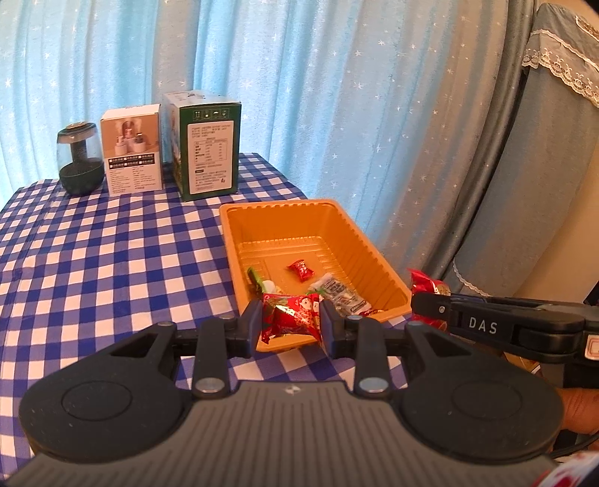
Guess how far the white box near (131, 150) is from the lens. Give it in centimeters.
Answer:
I'd say 51.4 centimeters.
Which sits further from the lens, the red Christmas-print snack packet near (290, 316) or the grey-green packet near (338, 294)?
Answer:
That would be the grey-green packet.
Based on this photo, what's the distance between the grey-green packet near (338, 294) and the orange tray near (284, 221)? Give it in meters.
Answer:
roughly 0.172 meters
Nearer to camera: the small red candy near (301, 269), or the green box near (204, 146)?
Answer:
Closer: the small red candy
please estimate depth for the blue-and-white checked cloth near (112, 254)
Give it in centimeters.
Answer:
The camera is 39.9 centimeters from the blue-and-white checked cloth near (112, 254).
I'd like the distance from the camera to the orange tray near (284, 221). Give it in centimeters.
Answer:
Roughly 49.1 centimeters.
